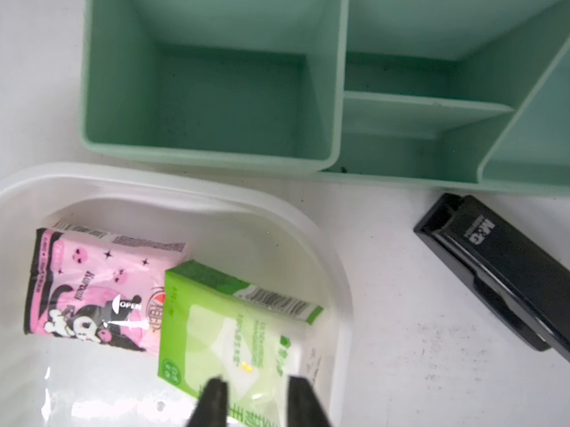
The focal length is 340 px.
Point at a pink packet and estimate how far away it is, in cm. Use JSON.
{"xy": [96, 295], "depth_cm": 15.7}
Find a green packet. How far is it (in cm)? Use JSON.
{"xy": [236, 329], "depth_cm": 13.5}
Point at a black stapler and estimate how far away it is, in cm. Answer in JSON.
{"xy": [532, 293], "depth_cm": 16.6}
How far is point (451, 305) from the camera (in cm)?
20.8
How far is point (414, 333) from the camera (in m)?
0.208
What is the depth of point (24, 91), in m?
0.196
